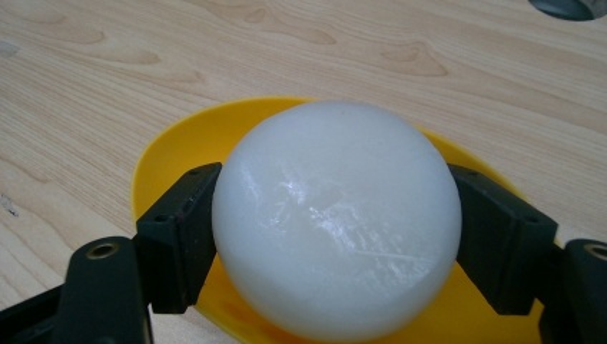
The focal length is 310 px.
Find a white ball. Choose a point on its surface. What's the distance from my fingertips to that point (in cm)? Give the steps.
Where the fingertips would meet: pixel (327, 190), depth ~ 11.2 cm
White ball: pixel (338, 214), depth ~ 6.9 cm
Forward = object depth - fingertip depth = 6.9 - 11.2 = -4.3 cm
Right of the fingertips ~ -0.1 cm
Down from the fingertips ~ 0.3 cm
Total distance = sqrt(forward**2 + right**2 + down**2) = sqrt((-4.3)**2 + (-0.1)**2 + 0.3**2) = 4.3 cm
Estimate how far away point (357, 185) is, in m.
0.071
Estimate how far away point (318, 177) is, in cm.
7.2
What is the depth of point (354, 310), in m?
0.064
